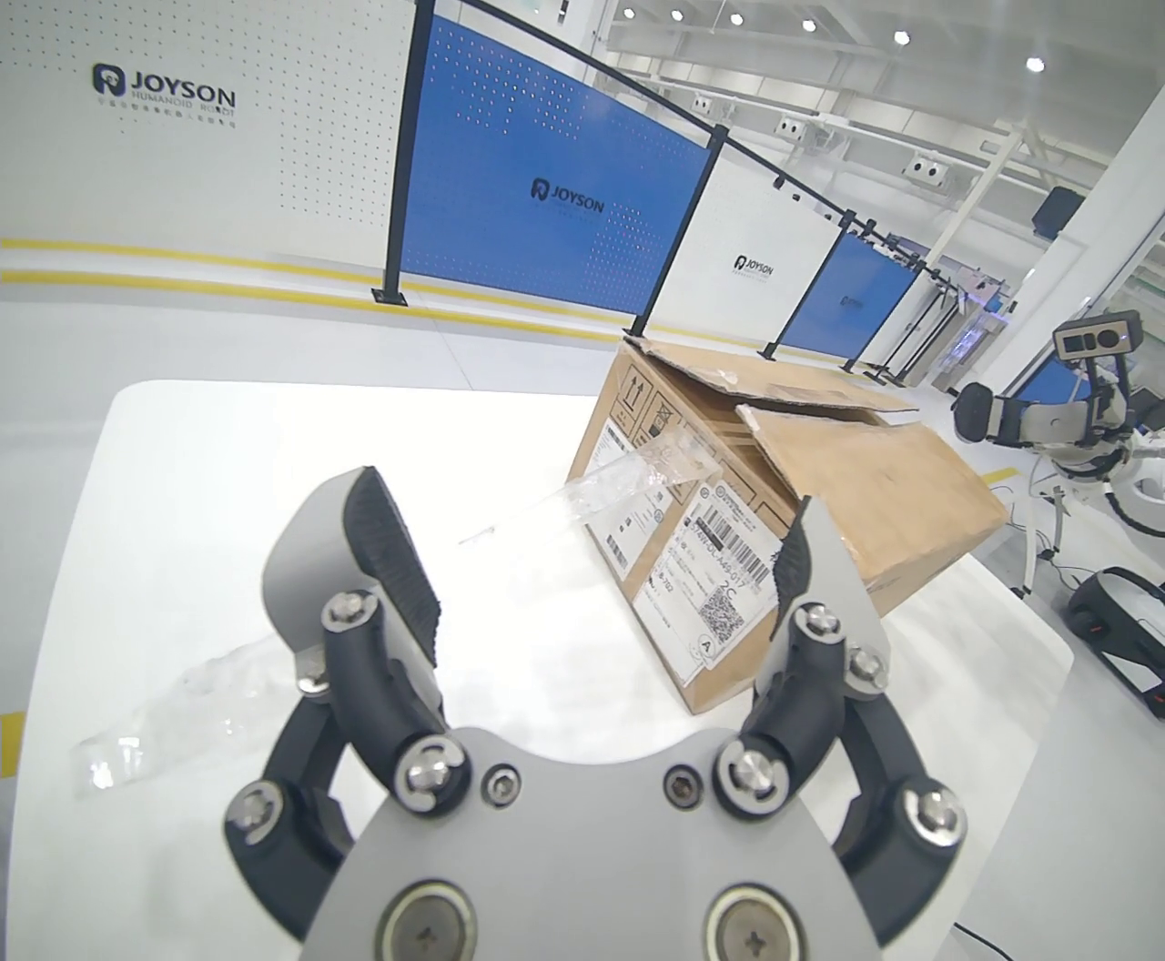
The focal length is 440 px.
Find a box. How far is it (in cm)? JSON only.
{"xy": [689, 551], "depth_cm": 29.8}
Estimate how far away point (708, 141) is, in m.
2.141
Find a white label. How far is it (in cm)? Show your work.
Pixel: (710, 589)
Endpoints: (666, 544), (750, 630)
Size in the image = √((750 - 666)² + (630 - 544)²) = 120 px
Physical size ≈ 7.9 cm
Distance from the camera = focal length × physical size / size in the image = 440 × 7.9 / 120 = 29.0 cm
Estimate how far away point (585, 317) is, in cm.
270.9
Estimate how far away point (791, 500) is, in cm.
24.7
